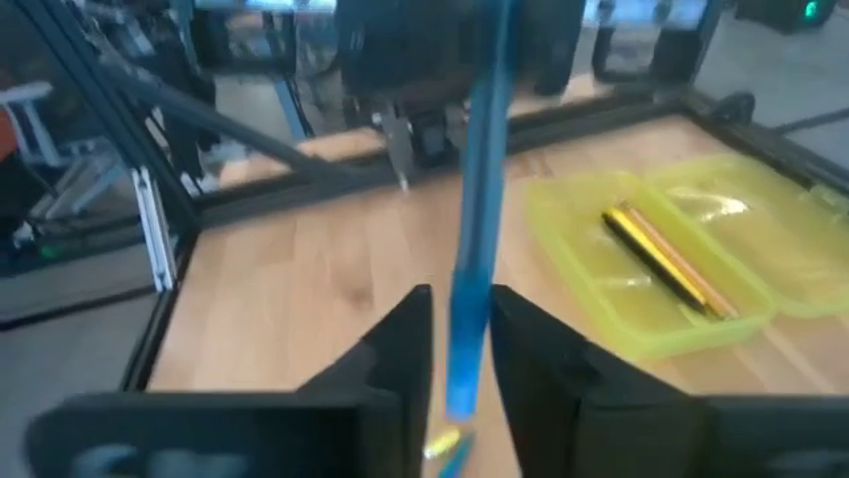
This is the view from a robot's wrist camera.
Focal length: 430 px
If the camera had to face away from the yellow-and-orange pencil near <663, 259>, which way would it rotate, left or right?
A: left
B: right
-> A
With the gripper at the image centre, which of its sides is less likely to bump the yellow-green supply box near <637, 271>, right or left?
A: left
B: right
-> A
